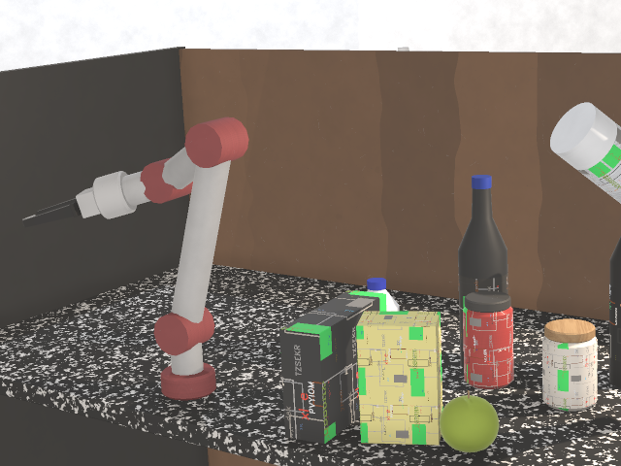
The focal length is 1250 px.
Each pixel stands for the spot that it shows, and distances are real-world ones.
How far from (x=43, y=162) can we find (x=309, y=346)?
0.89 meters

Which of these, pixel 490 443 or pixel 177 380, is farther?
pixel 177 380

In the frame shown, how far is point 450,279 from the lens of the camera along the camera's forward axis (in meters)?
2.33

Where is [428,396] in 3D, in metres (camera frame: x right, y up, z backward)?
(0.156, -0.216, -1.648)

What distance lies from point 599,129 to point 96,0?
101.86 inches

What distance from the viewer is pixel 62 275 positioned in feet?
7.88

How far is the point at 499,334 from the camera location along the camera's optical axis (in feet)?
6.02

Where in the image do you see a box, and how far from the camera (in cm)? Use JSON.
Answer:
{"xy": [400, 377], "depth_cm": 164.9}

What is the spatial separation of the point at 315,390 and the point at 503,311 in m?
0.34

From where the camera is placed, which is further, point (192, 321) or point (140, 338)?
point (140, 338)

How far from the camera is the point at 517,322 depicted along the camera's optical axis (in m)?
2.17

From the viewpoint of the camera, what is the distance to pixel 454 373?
6.345 ft

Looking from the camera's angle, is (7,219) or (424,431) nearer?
(424,431)

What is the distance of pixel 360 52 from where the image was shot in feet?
7.68

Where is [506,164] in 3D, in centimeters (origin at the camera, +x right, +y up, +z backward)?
(34.6, 12.1, -221.0)

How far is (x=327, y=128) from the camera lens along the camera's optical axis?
95.43 inches

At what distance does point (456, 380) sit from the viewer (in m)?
1.90

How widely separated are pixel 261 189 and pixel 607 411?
1.01 m
